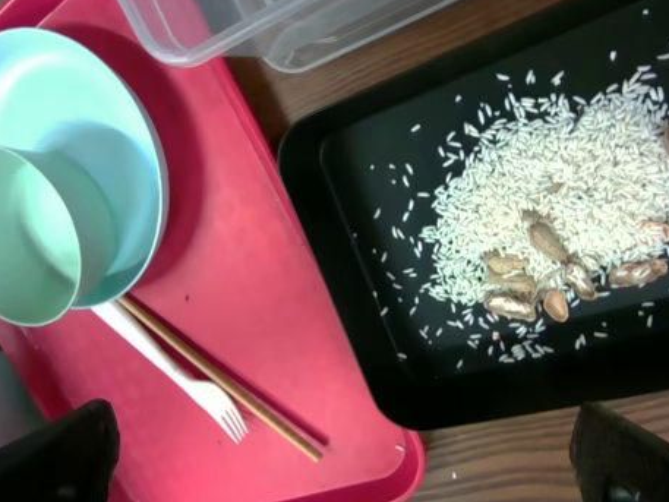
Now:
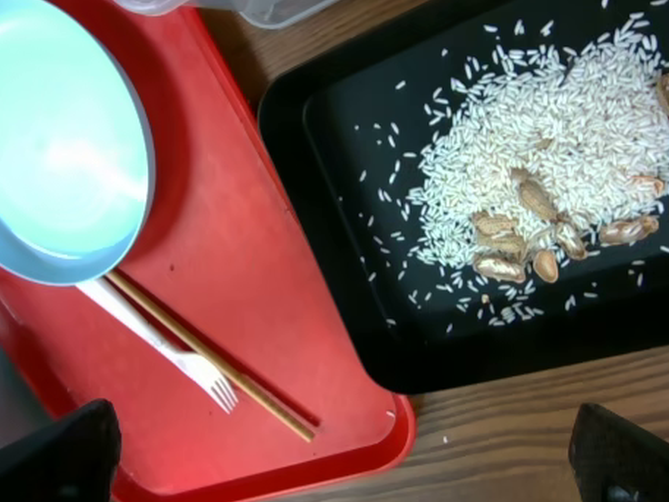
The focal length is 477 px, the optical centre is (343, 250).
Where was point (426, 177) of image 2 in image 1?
[439, 216]
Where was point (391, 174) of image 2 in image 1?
[405, 213]
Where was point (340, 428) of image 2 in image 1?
[349, 459]
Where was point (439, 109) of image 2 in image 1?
[453, 151]
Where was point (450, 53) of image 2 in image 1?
[463, 99]
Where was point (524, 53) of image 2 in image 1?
[535, 101]
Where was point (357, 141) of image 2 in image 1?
[372, 180]
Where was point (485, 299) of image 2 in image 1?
[495, 336]
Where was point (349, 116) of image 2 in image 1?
[365, 156]
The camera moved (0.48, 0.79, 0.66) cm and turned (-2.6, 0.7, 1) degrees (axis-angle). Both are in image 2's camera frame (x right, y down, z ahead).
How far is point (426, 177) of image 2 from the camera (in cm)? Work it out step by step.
Same point in image 1: (439, 216)
Lens distortion: small
Corrected for the turn = (439, 216) rotated by (2.6, -0.7, -1) degrees = (433, 193)
Disparity in y = 193 - 177 = 16 px
Pixels from centre = 193 - 250 = -57 px
Depth = (focal length * move down - pixels from centre * move ahead) / disparity = (477 * 0.79 - (-57) * 0.66) / 16 = (376.83 - (-37.62)) / 16 = 414.45 / 16 = 25.9 cm
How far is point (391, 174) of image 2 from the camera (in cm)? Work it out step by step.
Same point in image 1: (405, 213)
Lens distortion: small
Corrected for the turn = (405, 213) rotated by (2.6, -0.7, -1) degrees = (399, 190)
Disparity in y = 190 - 174 = 16 px
Pixels from centre = 190 - 250 = -60 px
Depth = (focal length * move down - pixels from centre * move ahead) / disparity = (477 * 0.79 - (-60) * 0.66) / 16 = (376.83 - (-39.6)) / 16 = 416.43 / 16 = 26.0 cm
